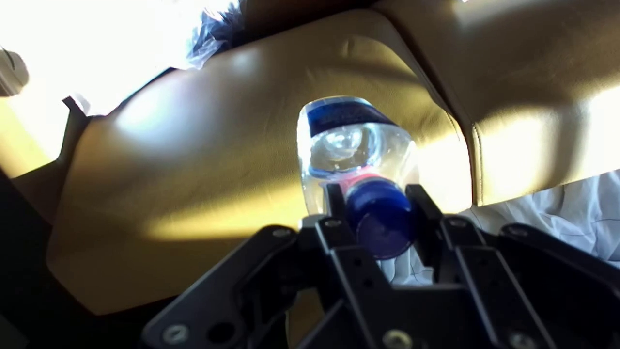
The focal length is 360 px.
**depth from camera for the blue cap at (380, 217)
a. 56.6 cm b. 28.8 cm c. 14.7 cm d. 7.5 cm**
c.

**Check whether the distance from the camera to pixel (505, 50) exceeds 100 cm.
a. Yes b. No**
b.

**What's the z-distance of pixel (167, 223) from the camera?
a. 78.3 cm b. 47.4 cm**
b.

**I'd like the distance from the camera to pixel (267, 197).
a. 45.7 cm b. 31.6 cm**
a.

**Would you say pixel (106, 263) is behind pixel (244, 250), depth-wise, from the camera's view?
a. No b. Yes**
b.

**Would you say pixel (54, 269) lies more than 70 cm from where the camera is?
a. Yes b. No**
b.

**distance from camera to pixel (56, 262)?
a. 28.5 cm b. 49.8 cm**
b.

